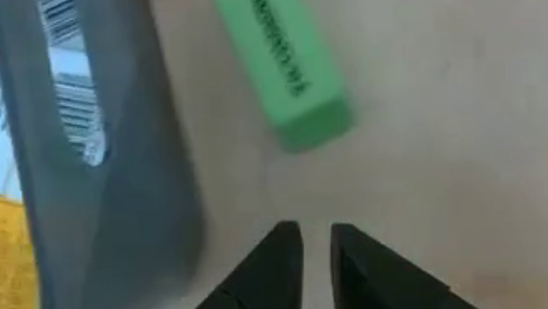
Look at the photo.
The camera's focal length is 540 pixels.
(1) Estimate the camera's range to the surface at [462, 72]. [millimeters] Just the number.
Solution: 141
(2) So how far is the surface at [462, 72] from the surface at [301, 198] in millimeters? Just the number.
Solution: 54
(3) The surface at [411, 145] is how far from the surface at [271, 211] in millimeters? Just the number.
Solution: 42
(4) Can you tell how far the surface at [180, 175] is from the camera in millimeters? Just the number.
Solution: 148
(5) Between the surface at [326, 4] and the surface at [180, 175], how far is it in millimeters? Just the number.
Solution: 63
